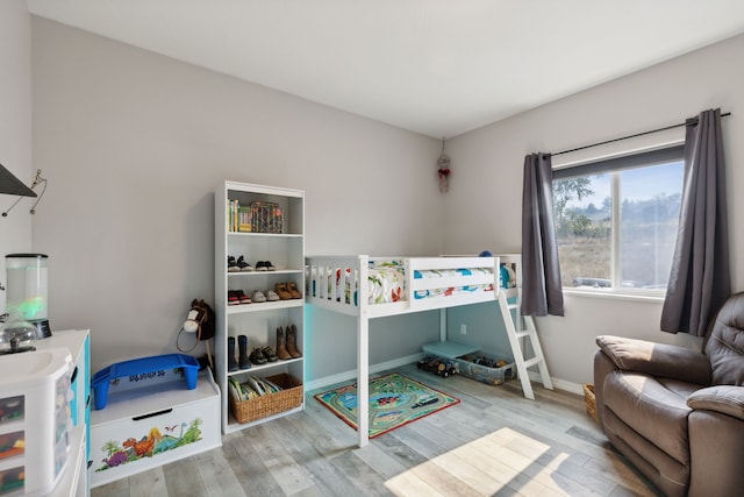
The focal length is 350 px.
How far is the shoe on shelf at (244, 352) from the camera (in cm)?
248.4
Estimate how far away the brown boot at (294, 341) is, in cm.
273.4
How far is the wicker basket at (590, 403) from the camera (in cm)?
248.4
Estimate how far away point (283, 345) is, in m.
2.69
